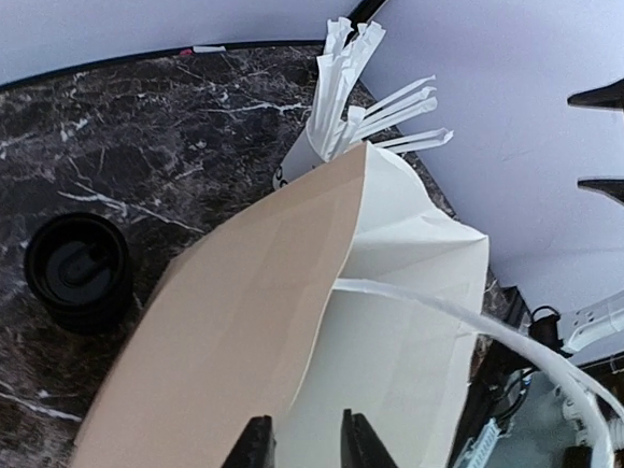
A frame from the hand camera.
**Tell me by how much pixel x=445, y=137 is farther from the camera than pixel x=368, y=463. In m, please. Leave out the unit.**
0.311

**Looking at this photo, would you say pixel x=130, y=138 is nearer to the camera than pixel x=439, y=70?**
yes

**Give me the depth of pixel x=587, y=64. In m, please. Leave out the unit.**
0.510

